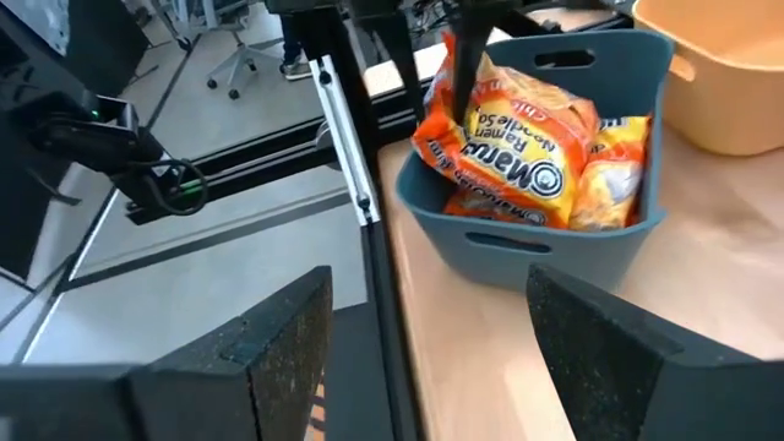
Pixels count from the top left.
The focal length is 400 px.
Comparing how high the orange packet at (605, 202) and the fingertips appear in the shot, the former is higher.
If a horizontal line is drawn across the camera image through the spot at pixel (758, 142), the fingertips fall below it.
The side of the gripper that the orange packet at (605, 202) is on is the right.
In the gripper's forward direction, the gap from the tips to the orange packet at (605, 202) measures 141 millimeters.
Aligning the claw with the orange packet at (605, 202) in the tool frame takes 123 millimeters to the right and 21 millimeters down.
